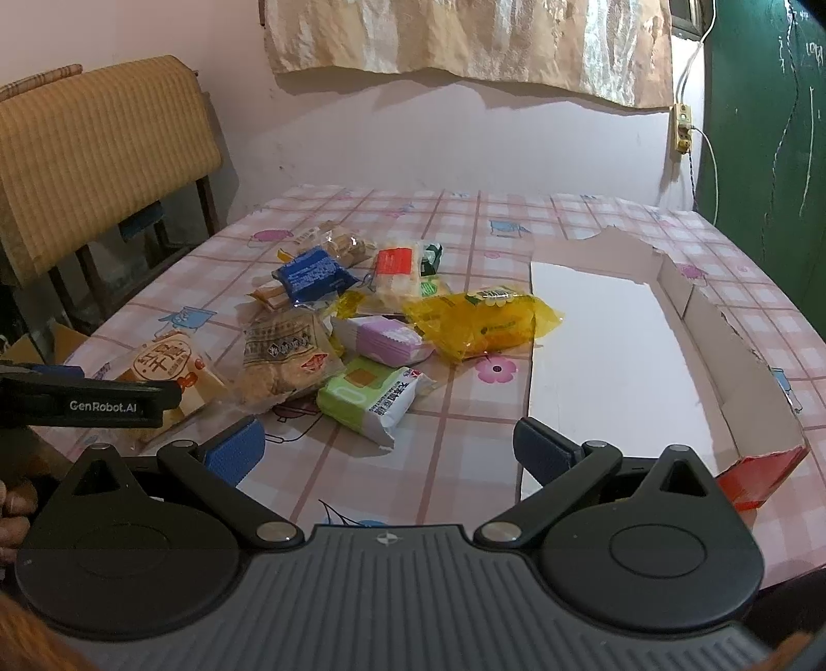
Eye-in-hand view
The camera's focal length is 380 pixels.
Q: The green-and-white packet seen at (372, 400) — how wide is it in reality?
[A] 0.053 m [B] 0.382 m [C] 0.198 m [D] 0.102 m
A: [A] 0.053 m
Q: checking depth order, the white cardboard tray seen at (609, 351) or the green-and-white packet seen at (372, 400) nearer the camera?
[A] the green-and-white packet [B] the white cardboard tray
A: [A] the green-and-white packet
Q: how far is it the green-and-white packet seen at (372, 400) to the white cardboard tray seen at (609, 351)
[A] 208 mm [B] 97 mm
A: [A] 208 mm
